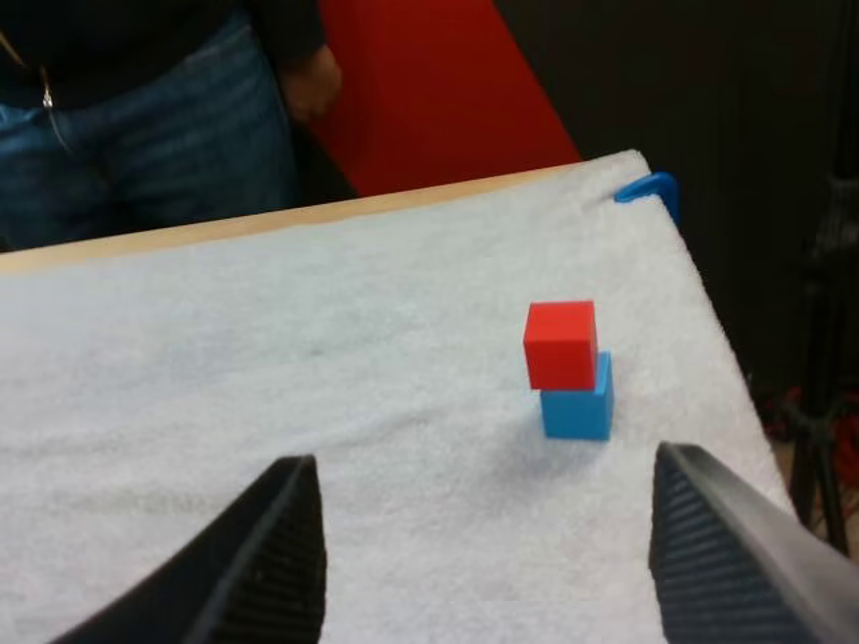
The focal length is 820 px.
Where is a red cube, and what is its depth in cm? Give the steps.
Position in the image: (559, 328)
Endpoints: (560, 302), (560, 389)
Size in the image = 389 − 302 = 87 px
Real size ≈ 5.3 cm
Distance = focal length × real size / size in the image = 820 × 5.3 / 87 = 50.0 cm
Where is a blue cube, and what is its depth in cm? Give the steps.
Position in the image: (573, 415)
Endpoints: (541, 396), (612, 396)
Size in the image = 612 − 541 = 71 px
Real size ≈ 4.3 cm
Distance = focal length × real size / size in the image = 820 × 4.3 / 71 = 49.7 cm
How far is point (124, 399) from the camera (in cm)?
61.8
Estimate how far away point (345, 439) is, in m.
0.545
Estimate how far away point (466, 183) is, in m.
0.789
